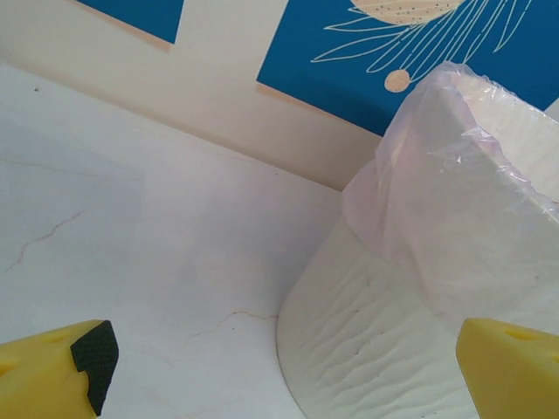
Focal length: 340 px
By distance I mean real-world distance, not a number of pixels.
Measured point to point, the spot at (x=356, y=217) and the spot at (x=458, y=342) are 0.178 m apart.
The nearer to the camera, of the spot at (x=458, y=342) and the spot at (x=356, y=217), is the spot at (x=458, y=342).
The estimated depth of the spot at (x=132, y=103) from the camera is 0.539 m.
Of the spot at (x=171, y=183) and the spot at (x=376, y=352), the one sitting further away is the spot at (x=171, y=183).
